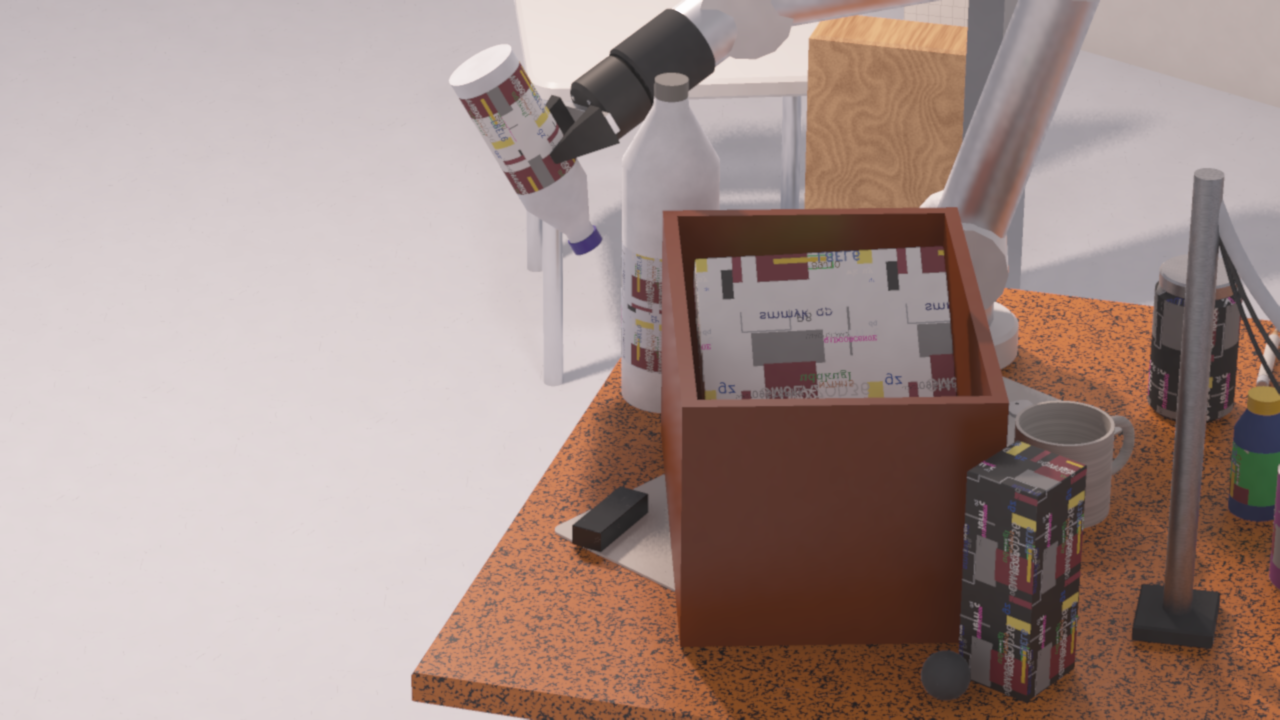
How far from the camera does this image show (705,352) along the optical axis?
323.0 centimetres

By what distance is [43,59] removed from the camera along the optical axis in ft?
21.70

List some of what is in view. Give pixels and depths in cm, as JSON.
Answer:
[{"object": "box", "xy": [825, 325], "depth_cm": 323.9}]

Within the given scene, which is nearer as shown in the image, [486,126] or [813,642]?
[813,642]

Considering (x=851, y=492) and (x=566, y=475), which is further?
(x=566, y=475)

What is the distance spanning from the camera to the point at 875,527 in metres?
3.16

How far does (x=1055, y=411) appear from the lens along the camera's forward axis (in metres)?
3.43

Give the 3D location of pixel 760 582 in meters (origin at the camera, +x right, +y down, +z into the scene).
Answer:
(0.098, 0.180, 3.182)

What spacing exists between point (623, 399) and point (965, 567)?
0.57 m

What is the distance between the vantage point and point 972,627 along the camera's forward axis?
3142mm

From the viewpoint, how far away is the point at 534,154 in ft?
11.80

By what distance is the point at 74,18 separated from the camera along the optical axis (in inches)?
267.00

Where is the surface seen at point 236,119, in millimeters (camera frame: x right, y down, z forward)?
(-656, -391, 6383)

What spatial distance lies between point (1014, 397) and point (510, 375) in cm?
201.3

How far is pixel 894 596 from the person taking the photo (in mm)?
3192

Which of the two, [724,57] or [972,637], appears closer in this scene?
[972,637]

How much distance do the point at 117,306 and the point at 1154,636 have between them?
9.244 ft

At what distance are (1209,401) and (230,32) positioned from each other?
11.315 ft
